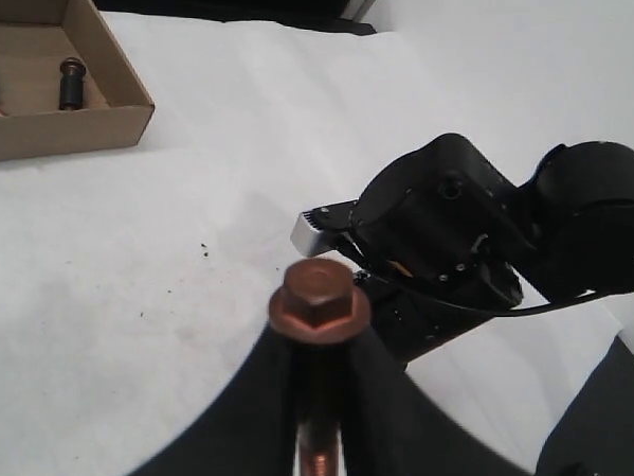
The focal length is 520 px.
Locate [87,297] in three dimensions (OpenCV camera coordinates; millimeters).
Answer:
(-157, 40, 360)

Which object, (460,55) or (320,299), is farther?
(460,55)

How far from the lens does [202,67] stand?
57.0 cm

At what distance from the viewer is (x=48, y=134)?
0.380 metres

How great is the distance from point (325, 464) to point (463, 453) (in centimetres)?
6.4

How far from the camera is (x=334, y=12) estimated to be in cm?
88.3

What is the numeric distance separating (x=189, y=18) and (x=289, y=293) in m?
0.611

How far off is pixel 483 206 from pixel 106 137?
308mm

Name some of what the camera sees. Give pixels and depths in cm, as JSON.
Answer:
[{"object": "bolt", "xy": [319, 304], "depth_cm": 9.7}]

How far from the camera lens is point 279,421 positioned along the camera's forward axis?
78 millimetres

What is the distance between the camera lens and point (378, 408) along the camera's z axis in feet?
0.263

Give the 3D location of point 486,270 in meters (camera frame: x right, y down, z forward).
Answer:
(0.090, 0.017, 0.283)

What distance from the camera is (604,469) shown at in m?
0.568

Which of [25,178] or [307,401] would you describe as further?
[25,178]

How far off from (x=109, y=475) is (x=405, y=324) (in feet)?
0.635

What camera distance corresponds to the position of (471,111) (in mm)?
850

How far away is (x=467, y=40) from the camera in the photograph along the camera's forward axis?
82.5 cm
